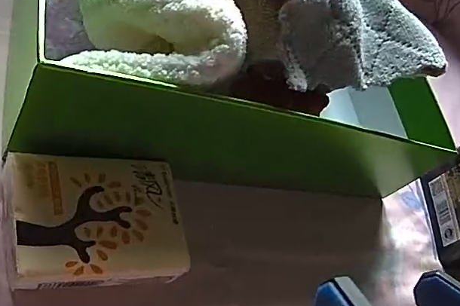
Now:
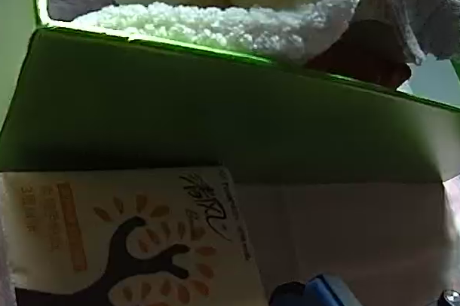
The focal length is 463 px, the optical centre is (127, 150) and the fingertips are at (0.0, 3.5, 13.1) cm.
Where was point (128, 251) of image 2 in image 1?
[90, 206]
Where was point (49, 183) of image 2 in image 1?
[43, 161]
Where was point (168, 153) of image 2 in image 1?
[124, 148]
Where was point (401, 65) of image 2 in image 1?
[310, 93]
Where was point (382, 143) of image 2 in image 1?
[288, 154]
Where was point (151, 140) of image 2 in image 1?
[111, 137]
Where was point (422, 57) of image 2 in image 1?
[306, 87]
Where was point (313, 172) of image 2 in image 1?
[244, 176]
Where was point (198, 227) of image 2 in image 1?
[140, 197]
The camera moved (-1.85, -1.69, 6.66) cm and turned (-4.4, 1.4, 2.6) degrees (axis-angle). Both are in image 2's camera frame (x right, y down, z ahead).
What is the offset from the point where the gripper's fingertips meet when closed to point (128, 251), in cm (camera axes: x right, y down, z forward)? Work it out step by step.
Same point in image 1: (90, 206)
Lens distortion: small
Without the rotation = (90, 206) rotated by (4.4, -1.4, -2.6) degrees = (81, 172)
Shift in y = 172 - 251 = -79 px
Pixels from centre = 172 - 150 = 22 px
Depth = (focal length · move down - pixels from centre · move ahead) / shift = (463 · (-1.69) - 22 · 6.66) / (-79) = (-782.47 - 146.52) / (-79) = -928.99 / (-79) = 11.8 cm
Right of the camera = (x - centre x) · depth / focal length = (128 - 127) · 11.8 / 463 = 0.0 cm
Down from the camera = (y - centre y) · depth / focal length = (251 - 150) · 11.8 / 463 = 2.6 cm
From the fingertips = (right, down, depth) - fingertips = (0.0, 2.6, 11.8) - (0.0, 3.5, 13.1) = (0.0, -0.9, -1.3) cm
Would the fingertips close on that exact spot? maybe
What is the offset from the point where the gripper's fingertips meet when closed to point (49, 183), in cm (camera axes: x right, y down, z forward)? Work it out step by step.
Same point in image 1: (43, 161)
Lens distortion: small
Without the rotation = (43, 161) rotated by (4.4, -1.4, -2.6) degrees = (31, 129)
Shift in y = 129 - 183 = -54 px
Pixels from centre = 129 - 150 = -21 px
Depth = (focal length · move down - pixels from centre · move ahead) / shift = (463 · (-1.69) - (-21) · 6.66) / (-54) = (-782.47 - (-139.86)) / (-54) = -642.61 / (-54) = 11.9 cm
Right of the camera = (x - centre x) · depth / focal length = (49 - 127) · 11.9 / 463 = -2.0 cm
Down from the camera = (y - centre y) · depth / focal length = (183 - 150) · 11.9 / 463 = 0.8 cm
From the fingertips = (right, down, depth) - fingertips = (-2.0, 0.8, 11.9) - (0.0, 3.5, 13.1) = (-2.0, -2.7, -1.2) cm
Would the fingertips close on that exact spot? no
